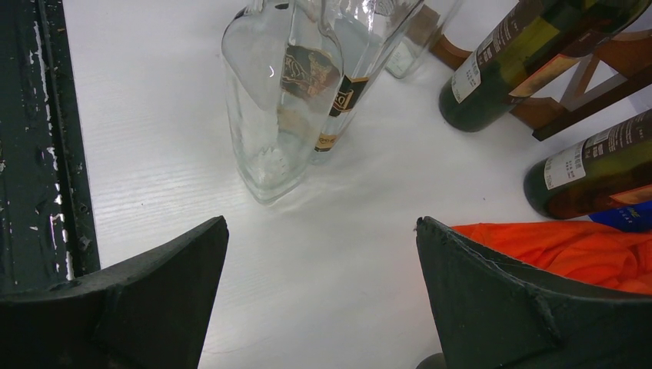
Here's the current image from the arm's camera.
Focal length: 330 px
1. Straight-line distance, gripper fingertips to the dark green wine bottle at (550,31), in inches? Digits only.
10.1
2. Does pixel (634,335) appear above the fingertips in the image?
no
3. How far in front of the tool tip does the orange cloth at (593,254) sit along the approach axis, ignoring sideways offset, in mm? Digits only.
74
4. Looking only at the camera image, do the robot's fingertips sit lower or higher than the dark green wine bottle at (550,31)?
lower
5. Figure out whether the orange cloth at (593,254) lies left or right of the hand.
right
